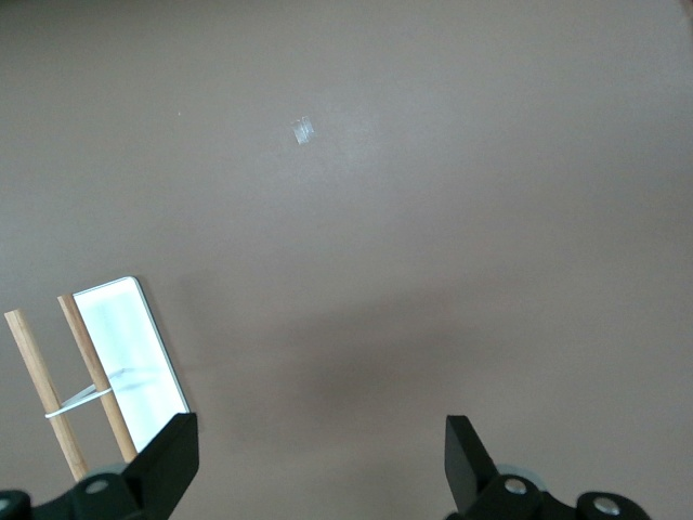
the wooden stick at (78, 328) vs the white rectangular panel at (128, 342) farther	The white rectangular panel.
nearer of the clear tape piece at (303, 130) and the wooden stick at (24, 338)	The wooden stick.
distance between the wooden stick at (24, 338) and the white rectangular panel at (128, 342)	14 cm.
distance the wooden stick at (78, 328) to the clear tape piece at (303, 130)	35 cm.
